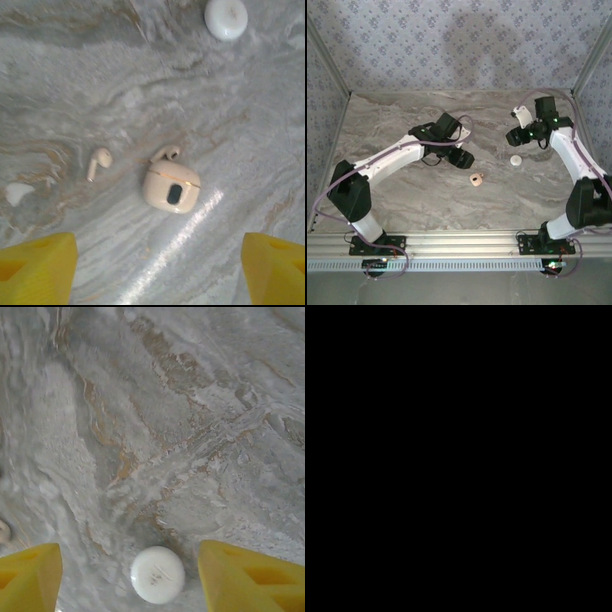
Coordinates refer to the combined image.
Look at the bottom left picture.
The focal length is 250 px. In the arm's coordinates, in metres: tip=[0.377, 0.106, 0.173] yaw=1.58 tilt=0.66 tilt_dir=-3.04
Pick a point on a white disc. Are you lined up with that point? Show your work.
White disc: at (158, 574)
Spot straight below the gripper: (141, 528)
Gap right in the picture ≈ 0.014 m
Gap up in the picture ≈ -0.038 m
Picture right, in the arm's axes = (cos(yaw), sin(yaw)) = (cos(1.58), sin(1.58)) = (-0.009, 1.000)
Picture up, in the arm's axes = (-sin(yaw), cos(yaw)) = (-1.000, -0.009)
Move = gap right × picture right + gap up × picture up = 0.014 × (-0.009, 1.000) + (-0.038) × (-1.000, -0.009) = (0.038, 0.014) m
Target = tip + move = (0.377, 0.106) + (0.038, 0.014) = (0.415, 0.120) m
Length of the move = √(0.038² + 0.014²) = 0.040 m
Lined up (within 0.02 m)? 0.040 ≥ 0.02, so no
